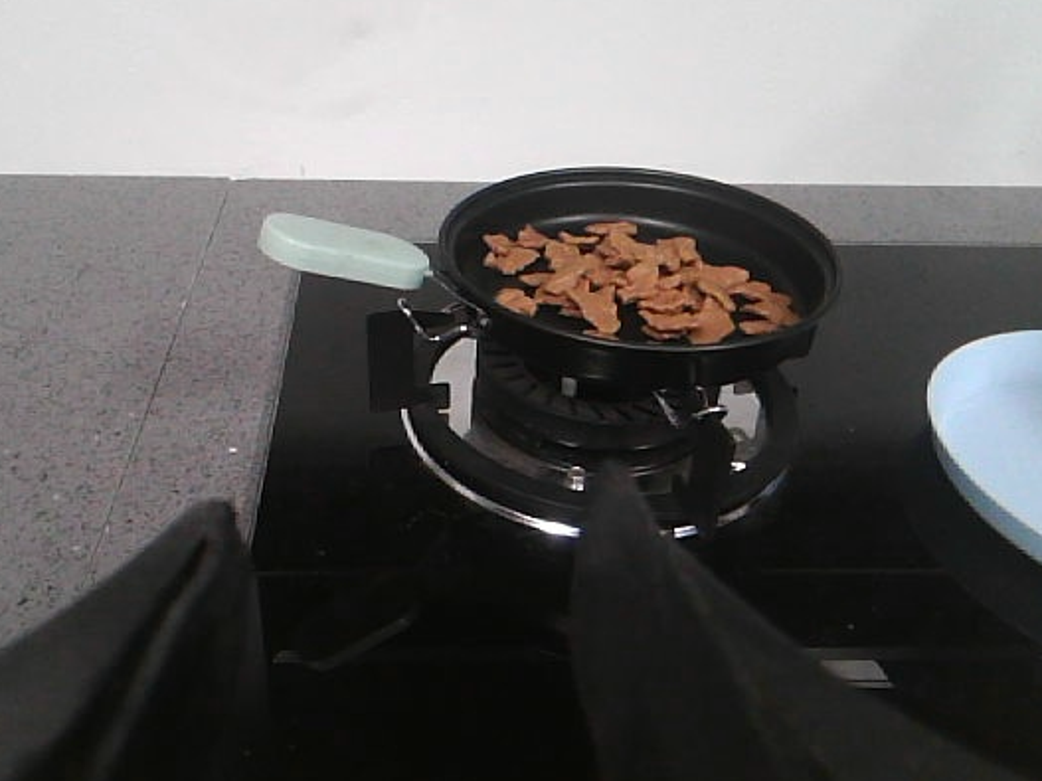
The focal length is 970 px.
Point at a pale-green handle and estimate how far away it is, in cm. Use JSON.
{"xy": [307, 244], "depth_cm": 33.6}
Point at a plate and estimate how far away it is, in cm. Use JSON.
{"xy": [993, 396], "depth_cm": 45.2}
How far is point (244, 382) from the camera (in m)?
0.473
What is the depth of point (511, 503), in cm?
38.7
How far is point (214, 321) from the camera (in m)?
0.518
